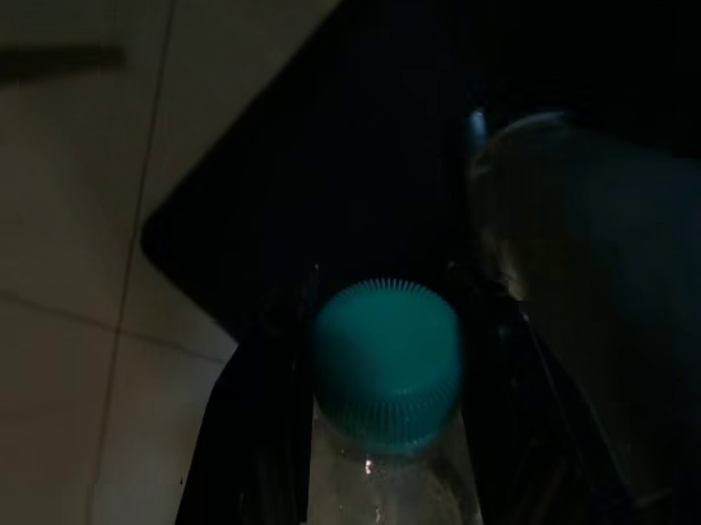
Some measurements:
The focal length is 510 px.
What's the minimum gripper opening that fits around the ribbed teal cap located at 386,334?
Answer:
~1.0 inches.
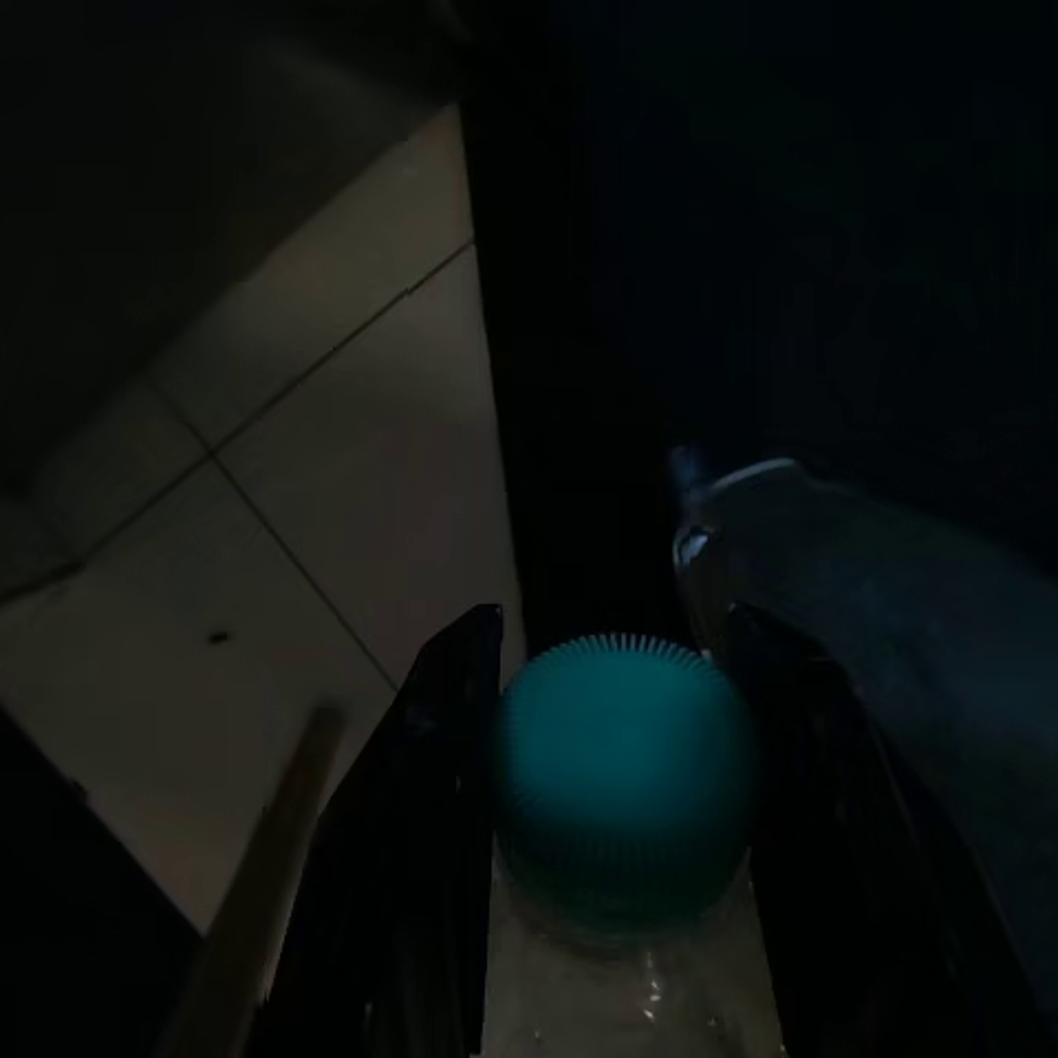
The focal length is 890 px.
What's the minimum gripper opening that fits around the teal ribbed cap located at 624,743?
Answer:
~1.0 inches.
